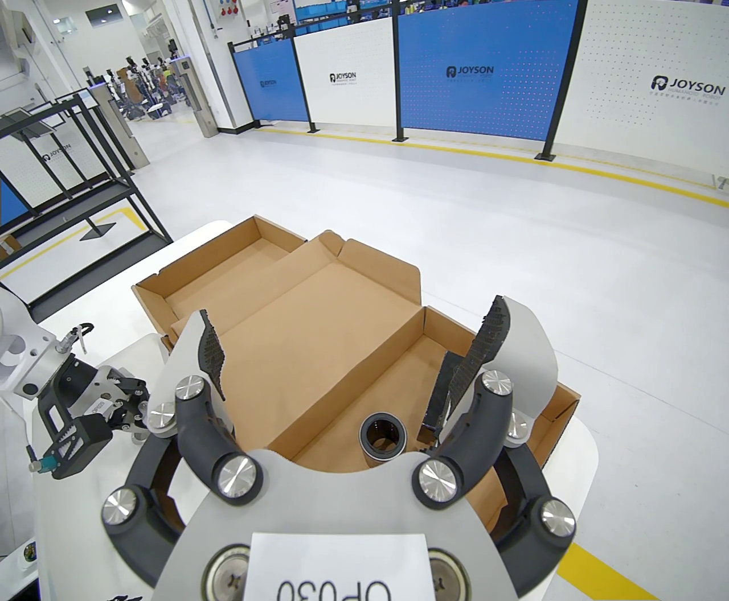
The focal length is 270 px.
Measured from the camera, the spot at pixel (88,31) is 3182 mm away.
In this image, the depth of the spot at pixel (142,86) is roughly 3963 mm.
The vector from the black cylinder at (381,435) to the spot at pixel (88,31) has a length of 5942 mm.
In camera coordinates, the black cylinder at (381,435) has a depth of 323 mm.
